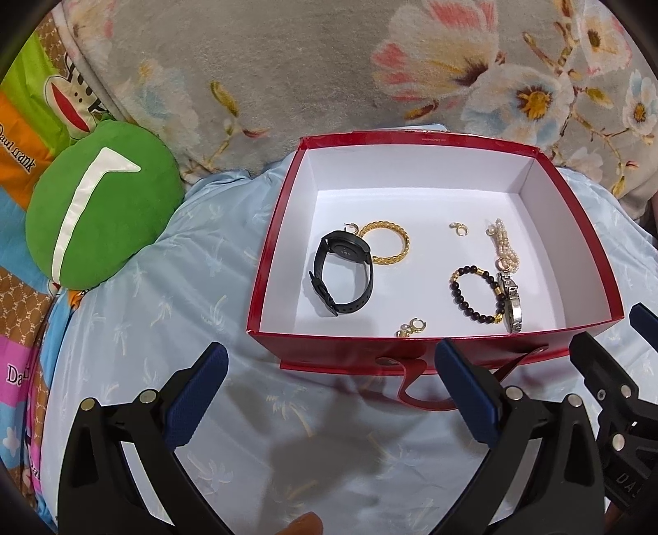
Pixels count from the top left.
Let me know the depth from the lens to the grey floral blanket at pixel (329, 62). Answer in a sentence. From the lens, the grey floral blanket at pixel (329, 62) is about 25.0 cm away.
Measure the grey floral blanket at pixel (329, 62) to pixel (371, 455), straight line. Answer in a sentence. Measured in 3D, the distance from the grey floral blanket at pixel (329, 62) to pixel (371, 455) is 43.0 cm.
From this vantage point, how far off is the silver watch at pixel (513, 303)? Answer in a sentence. The camera depth at the silver watch at pixel (513, 303) is 20.4 cm.
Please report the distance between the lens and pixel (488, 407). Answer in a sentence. The camera sees pixel (488, 407) at a depth of 5.9 cm.
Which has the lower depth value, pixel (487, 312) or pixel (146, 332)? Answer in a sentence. For pixel (487, 312) versus pixel (146, 332), closer to the camera is pixel (487, 312).
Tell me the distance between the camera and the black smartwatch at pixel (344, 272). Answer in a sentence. The black smartwatch at pixel (344, 272) lies at roughly 26.9 cm from the camera.
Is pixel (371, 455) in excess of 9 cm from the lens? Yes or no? yes
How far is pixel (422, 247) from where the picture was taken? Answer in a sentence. The range from the camera to pixel (422, 247) is 27.4 cm.
